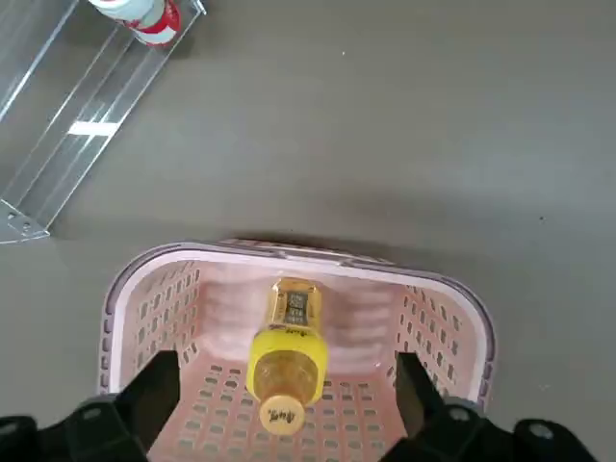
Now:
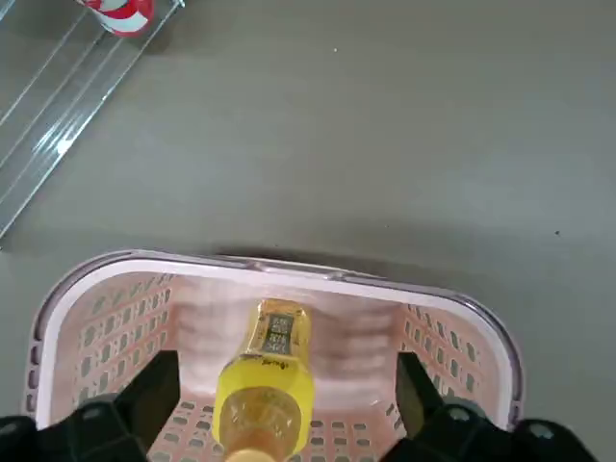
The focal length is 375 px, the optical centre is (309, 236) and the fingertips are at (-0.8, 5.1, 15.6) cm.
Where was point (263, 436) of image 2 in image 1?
[289, 387]
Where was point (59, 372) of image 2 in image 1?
[124, 339]
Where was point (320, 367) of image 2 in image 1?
[330, 335]
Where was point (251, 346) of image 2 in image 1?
[275, 319]
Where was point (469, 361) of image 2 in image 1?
[454, 330]
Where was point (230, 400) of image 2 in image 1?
[262, 360]
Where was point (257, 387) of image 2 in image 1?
[283, 350]
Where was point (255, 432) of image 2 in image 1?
[283, 384]
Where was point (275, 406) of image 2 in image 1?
[298, 365]
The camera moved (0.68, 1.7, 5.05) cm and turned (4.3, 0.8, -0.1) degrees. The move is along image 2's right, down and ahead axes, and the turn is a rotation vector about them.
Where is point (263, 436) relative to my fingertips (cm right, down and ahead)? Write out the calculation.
Same point in image 1: (289, 387)
Lens distortion: small
Corrected for the turn = (289, 387) rotated by (-4.3, -0.8, 0.1) degrees = (283, 421)
Disparity in x = 283 - 263 = 20 px
Pixels from centre = 283 - 309 = -26 px
Depth = (focal length · move right - pixels from centre · move ahead) / disparity = (375 · 0.68 - (-26) · 5.05) / 20 = (255 - (-131.3)) / 20 = 386.3 / 20 = 19.3 cm
Right of the camera = (x - centre x) · depth / focal length = (263 - 309) · 19.3 / 375 = -2.4 cm
Down from the camera = (y - centre y) · depth / focal length = (436 - 236) · 19.3 / 375 = 10.3 cm
From the fingertips = (right, down, depth) - fingertips = (-2.4, 10.3, 19.3) - (-0.8, 5.1, 15.6) = (-1.6, 5.2, 3.7) cm
Is that point where the fingertips would close? no
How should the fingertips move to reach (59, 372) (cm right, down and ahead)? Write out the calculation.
Same point in image 1: (124, 339)
Lens distortion: small
Corrected for the turn = (124, 339) rotated by (-4.3, -0.8, 0.1) degrees = (113, 370)
Disparity in x = 113 - 59 = 54 px
Pixels from centre = 113 - 309 = -196 px
Depth = (focal length · move right - pixels from centre · move ahead) / disparity = (375 · 0.68 - (-196) · 5.05) / 54 = (255 - (-989.8)) / 54 = 1244.8 / 54 = 23.1 cm
Right of the camera ≈ -15.7 cm
Down from the camera ≈ 8.4 cm
From the fingertips = (right, down, depth) - fingertips = (-15.7, 8.4, 23.1) - (-0.8, 5.1, 15.6) = (-14.9, 3.3, 7.5) cm
Is that point where the fingertips would close? no
